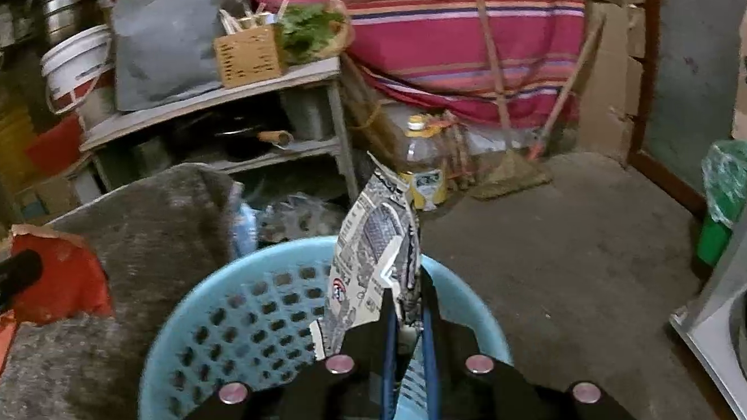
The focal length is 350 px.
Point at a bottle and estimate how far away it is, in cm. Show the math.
Location: (426, 160)
Edges: (423, 116), (423, 211)
Apparent size = 211 - 116 = 95 px
Physical size: about 30.0 cm
Distance from the camera = focal length * physical size / apparent size = 350 * 30.0 / 95 = 110.5 cm
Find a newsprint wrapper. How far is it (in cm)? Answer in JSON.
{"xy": [369, 239], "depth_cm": 15.0}
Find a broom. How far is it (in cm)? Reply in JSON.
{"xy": [513, 175], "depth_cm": 123.4}
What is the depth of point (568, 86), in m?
1.246
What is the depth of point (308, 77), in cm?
70.9
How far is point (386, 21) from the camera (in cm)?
103.4
